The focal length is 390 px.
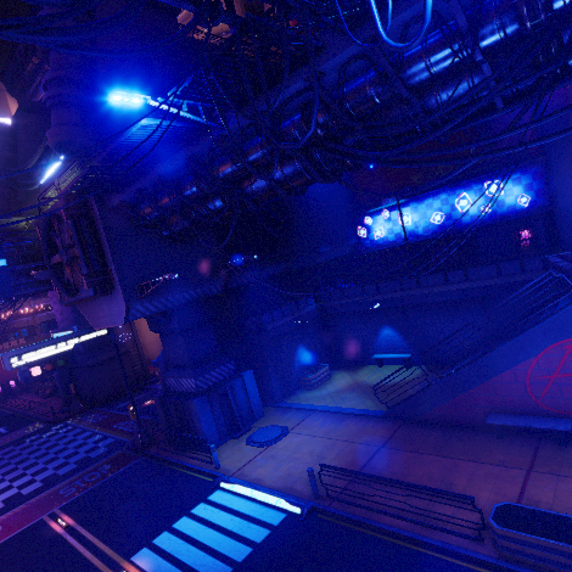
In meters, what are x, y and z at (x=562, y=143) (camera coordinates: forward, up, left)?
(22.31, 7.72, -14.97)

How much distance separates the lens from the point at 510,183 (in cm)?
2416

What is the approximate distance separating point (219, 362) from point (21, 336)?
4409 centimetres

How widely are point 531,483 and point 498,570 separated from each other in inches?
133

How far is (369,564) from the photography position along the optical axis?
1020 centimetres

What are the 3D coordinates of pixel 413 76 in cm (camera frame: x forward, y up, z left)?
(886, 456, -274)

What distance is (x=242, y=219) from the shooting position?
23.4 metres

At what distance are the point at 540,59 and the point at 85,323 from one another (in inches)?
1387

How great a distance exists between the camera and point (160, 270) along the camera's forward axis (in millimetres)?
17636

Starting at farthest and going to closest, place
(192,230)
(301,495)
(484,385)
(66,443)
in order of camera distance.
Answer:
(66,443) > (192,230) > (484,385) > (301,495)

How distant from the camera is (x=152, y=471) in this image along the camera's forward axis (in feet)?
60.0

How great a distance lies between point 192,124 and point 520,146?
8.01 meters

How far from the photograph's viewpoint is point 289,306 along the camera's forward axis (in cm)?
2458

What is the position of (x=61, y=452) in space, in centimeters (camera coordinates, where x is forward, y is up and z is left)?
(2386, -1068, 1445)

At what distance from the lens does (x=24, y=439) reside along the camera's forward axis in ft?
92.7

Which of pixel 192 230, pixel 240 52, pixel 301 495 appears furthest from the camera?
pixel 192 230

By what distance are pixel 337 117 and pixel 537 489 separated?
1167cm

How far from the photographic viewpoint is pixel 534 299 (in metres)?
18.9

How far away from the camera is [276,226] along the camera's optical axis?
1002 inches

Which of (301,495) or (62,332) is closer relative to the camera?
(301,495)

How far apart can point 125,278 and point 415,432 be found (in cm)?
1370

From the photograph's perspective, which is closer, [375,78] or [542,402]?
[375,78]

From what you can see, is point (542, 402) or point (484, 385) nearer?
point (542, 402)
